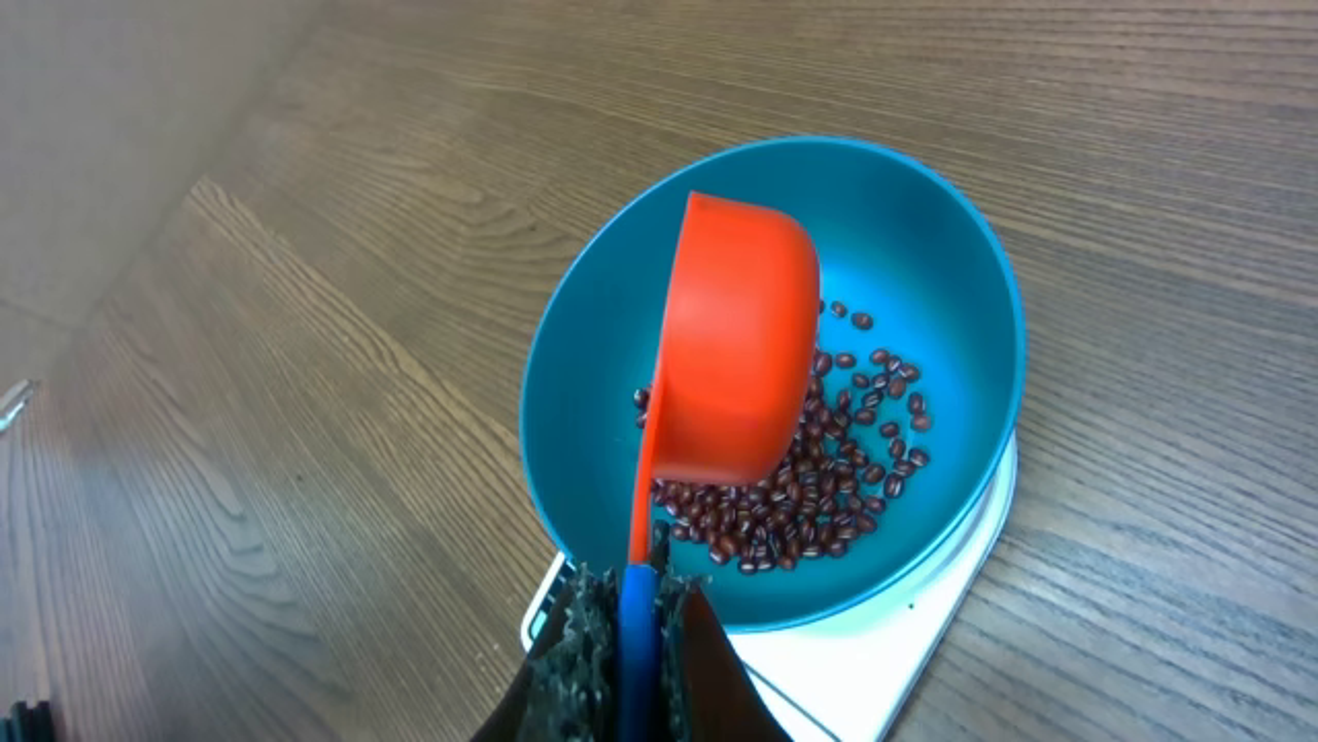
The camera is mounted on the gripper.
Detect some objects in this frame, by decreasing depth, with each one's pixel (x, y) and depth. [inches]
blue bowl: [896, 242]; 9.5 in
white kitchen scale: [847, 675]; 9.3 in

